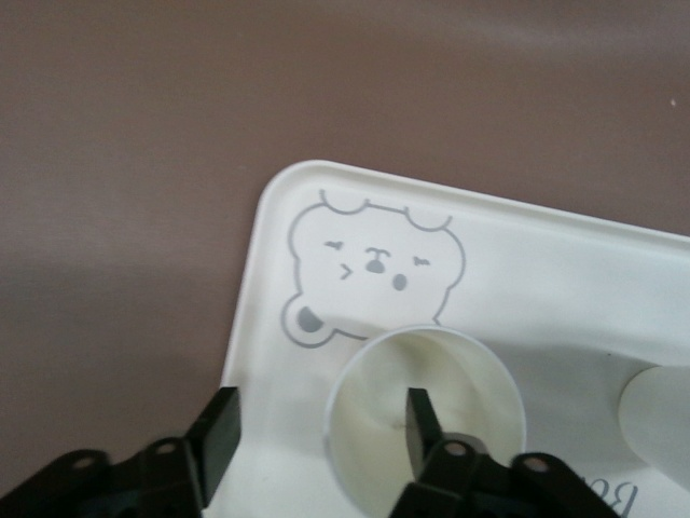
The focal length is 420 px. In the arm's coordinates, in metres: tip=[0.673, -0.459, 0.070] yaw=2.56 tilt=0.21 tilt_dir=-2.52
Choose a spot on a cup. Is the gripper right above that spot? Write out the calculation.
Cup: pixel (475, 398)
Where the gripper would land: (321, 390)
Gap right in the image ≈ 0.080 m
Gap up in the image ≈ -0.004 m
Image right, in the arm's axes = (cos(yaw), sin(yaw)) = (cos(2.56), sin(2.56)) = (-0.836, 0.549)
Image up, in the arm's axes = (-sin(yaw), cos(yaw)) = (-0.549, -0.836)
Move = gap right × image right + gap up × image up = 0.080 × (-0.836, 0.549) + (-0.004) × (-0.549, -0.836) = (-0.065, 0.047) m
New position = tip + move = (0.673, -0.459) + (-0.065, 0.047) = (0.608, -0.412) m
Length of the move = √((-0.065)² + 0.047²) = 0.080 m
Lined up (within 0.02 m)? 0.080 ≥ 0.02, so no
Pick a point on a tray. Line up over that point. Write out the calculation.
Tray: pixel (360, 253)
Where the gripper would land: (321, 390)
Gap right in the image ≈ 0.024 m
Gap up in the image ≈ 0.075 m
Image right, in the arm's axes = (cos(yaw), sin(yaw)) = (cos(2.56), sin(2.56)) = (-0.836, 0.549)
Image up, in the arm's axes = (-sin(yaw), cos(yaw)) = (-0.549, -0.836)
Move = gap right × image right + gap up × image up = 0.024 × (-0.836, 0.549) + 0.075 × (-0.549, -0.836) = (-0.061, -0.050) m
New position = tip + move = (0.673, -0.459) + (-0.061, -0.050) = (0.612, -0.509) m
Length of the move = √((-0.061)² + (-0.050)²) = 0.079 m
Lined up before moving (within 0.02 m)? 0.079 ≥ 0.02, so no
